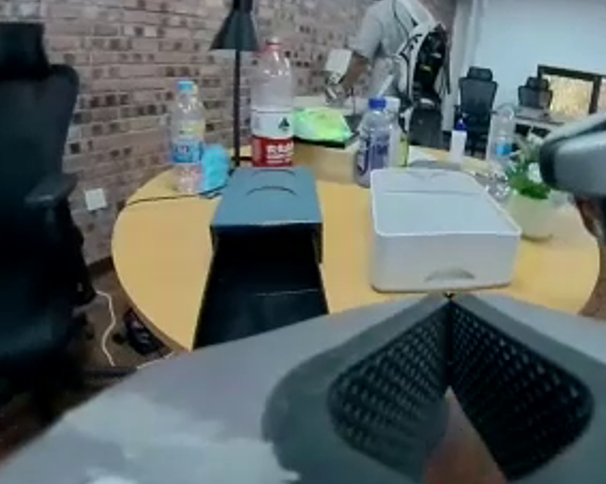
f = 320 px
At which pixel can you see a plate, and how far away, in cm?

I can't spot any plate.

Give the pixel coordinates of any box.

(x=268, y=198)

